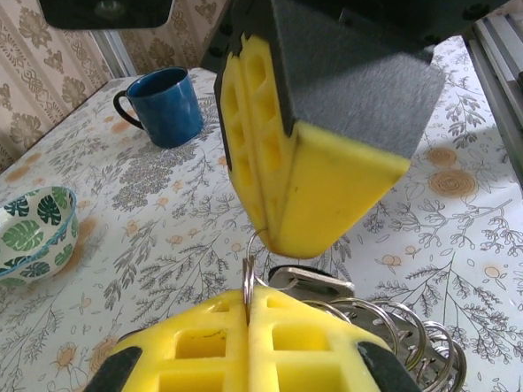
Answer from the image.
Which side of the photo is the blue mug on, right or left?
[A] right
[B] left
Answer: B
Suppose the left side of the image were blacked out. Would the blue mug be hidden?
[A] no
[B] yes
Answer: B
